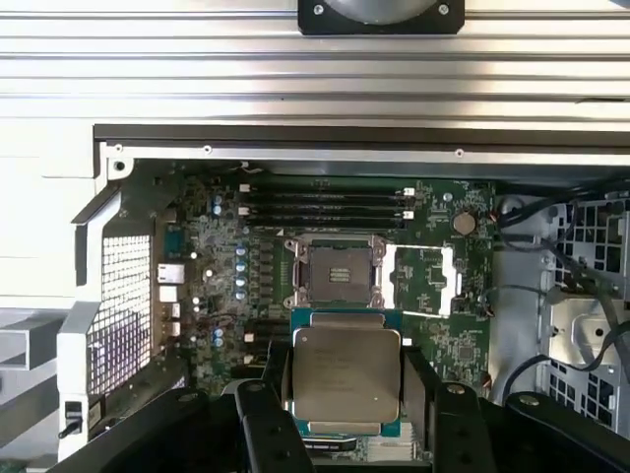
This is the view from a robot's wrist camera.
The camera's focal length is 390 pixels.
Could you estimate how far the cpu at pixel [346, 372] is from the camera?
16 centimetres.
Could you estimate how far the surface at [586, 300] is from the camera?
28 centimetres.
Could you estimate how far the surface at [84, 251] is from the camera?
23 centimetres.
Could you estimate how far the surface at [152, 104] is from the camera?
21 centimetres.
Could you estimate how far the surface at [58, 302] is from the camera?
40 centimetres.
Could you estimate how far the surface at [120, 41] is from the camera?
21 centimetres.
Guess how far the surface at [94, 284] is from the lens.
24 centimetres.
